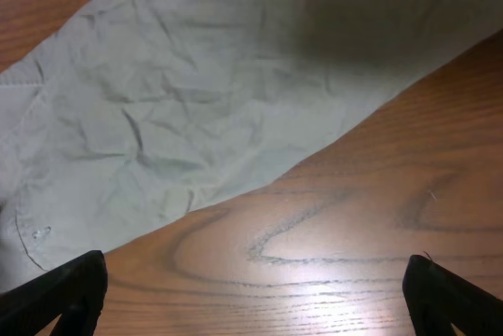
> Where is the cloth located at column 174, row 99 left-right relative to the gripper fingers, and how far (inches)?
Something like 3.1 inches left.
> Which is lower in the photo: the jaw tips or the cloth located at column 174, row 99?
In the photo, the jaw tips appear lower than the cloth located at column 174, row 99.
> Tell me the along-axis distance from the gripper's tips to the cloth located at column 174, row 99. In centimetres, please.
22.1 centimetres more.
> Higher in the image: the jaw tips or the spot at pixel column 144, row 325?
The jaw tips are higher in the image.
